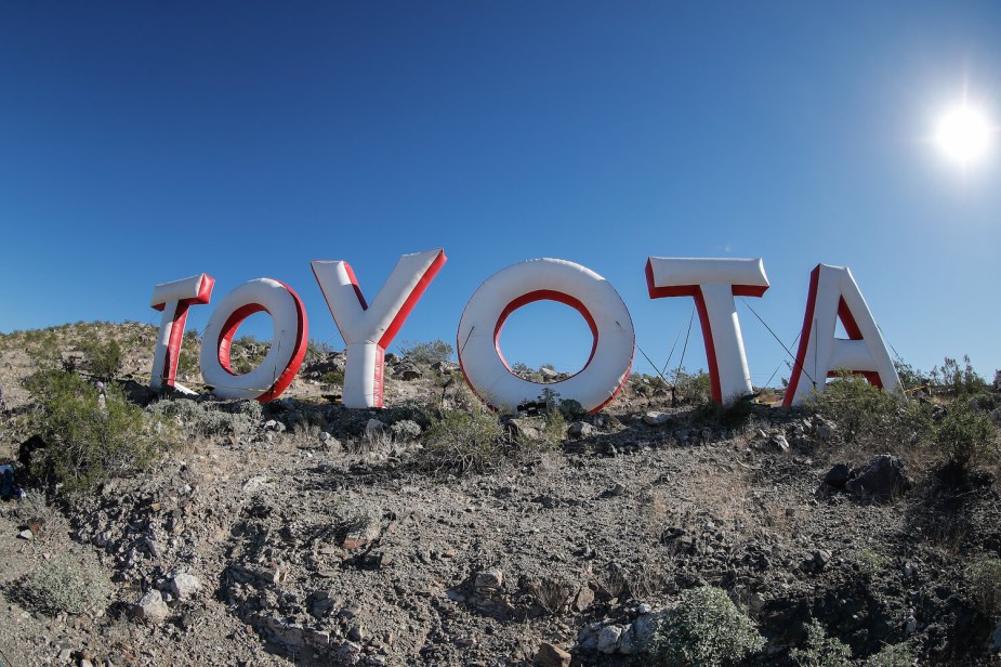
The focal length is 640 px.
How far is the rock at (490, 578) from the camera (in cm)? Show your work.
Edge pixels: (474, 579), (503, 579)
Actual size ≈ 25.6 cm
Size in pixels = 503 − 474 = 29 px
Depth = focal length × actual size ÷ size in pixels = 640 × 25.6 ÷ 29 = 565.0 cm
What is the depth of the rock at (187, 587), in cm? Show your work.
Edge pixels: (170, 585), (202, 585)
Actual size ≈ 28.3 cm
Size in pixels = 202 − 170 = 32 px
Depth = focal length × actual size ÷ size in pixels = 640 × 28.3 ÷ 32 = 566.0 cm
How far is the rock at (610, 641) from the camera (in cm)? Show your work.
Edge pixels: (609, 625), (609, 654)
Actual size ≈ 21.8 cm
Size in pixels = 654 − 625 = 29 px
Depth = focal length × actual size ÷ size in pixels = 640 × 21.8 ÷ 29 = 481.1 cm
